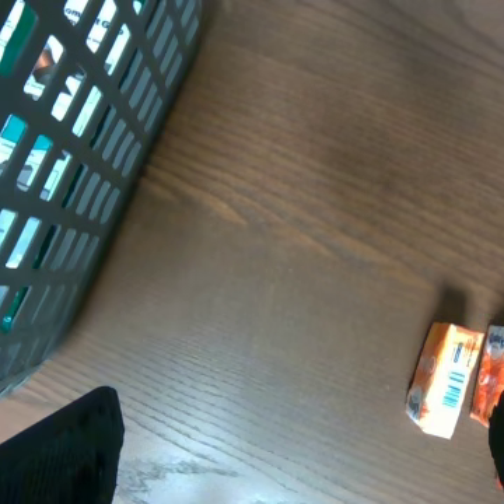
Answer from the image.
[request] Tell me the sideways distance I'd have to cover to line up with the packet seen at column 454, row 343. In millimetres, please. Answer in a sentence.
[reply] The lateral move that lines the hand up with the packet seen at column 454, row 343 is 103mm to the right.
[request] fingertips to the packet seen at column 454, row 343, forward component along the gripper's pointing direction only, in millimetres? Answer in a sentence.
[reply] To be level with the packet seen at column 454, row 343, the gripper must still advance 179mm.
